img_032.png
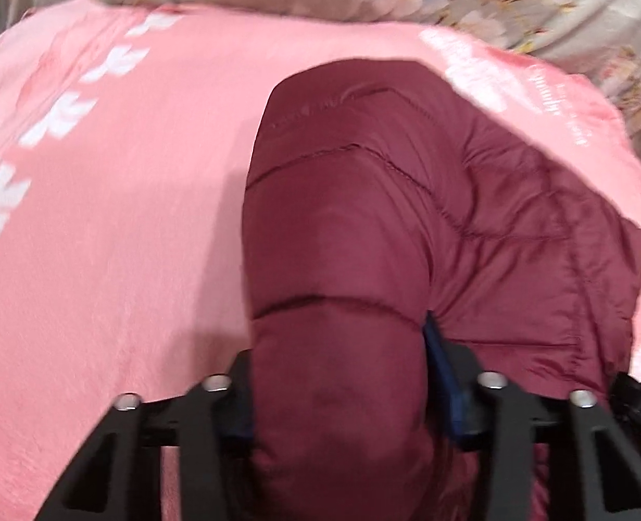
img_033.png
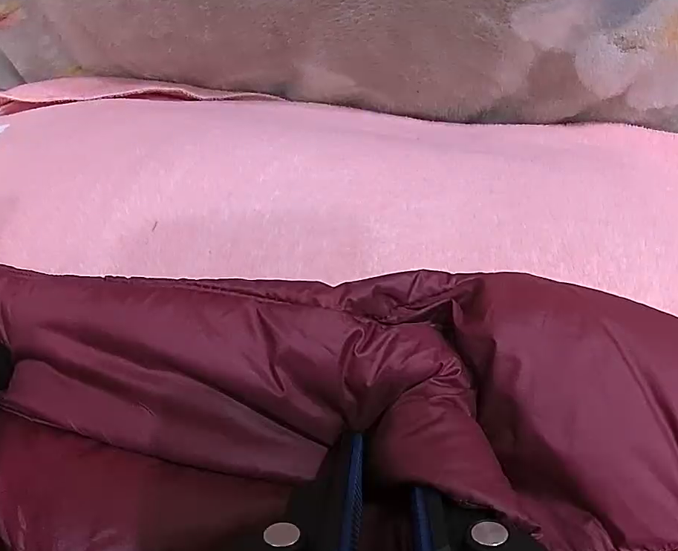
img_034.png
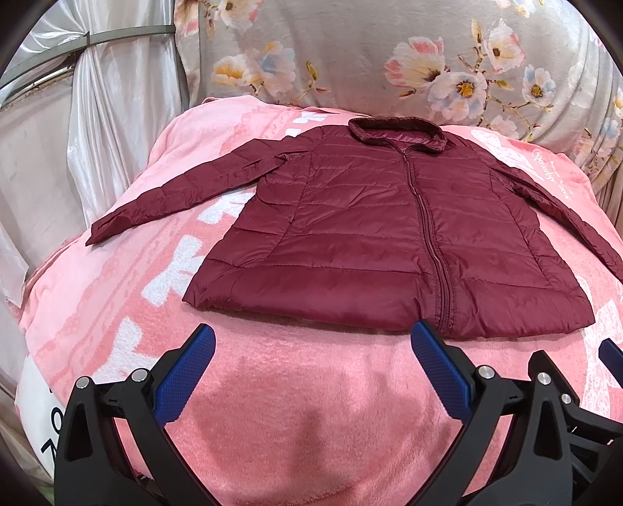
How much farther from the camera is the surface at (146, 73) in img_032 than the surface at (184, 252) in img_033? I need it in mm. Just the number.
183

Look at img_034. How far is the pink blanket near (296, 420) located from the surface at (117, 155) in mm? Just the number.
659

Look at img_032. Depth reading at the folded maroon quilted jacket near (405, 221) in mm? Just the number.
109

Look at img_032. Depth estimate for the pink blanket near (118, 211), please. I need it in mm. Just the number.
225

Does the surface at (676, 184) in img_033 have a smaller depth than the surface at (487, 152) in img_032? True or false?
false

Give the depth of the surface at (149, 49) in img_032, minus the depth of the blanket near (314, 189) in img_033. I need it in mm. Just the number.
190

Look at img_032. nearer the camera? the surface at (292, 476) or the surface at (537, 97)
surface at (292, 476)

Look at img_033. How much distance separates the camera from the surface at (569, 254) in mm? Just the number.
159

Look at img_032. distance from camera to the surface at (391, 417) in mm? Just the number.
74

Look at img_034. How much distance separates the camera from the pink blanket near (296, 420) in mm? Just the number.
141

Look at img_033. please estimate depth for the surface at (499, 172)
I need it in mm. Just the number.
205

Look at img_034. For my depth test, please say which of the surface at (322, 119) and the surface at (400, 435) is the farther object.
surface at (322, 119)

